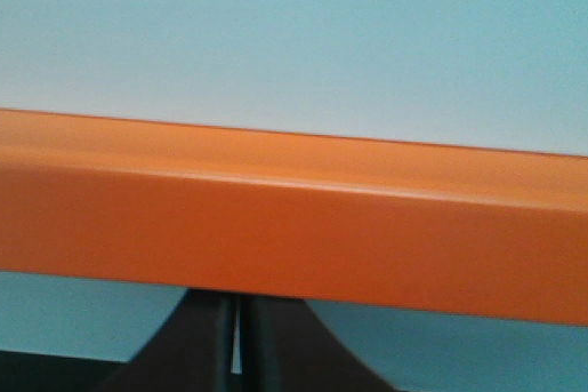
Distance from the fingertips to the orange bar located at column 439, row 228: 4.7 centimetres.
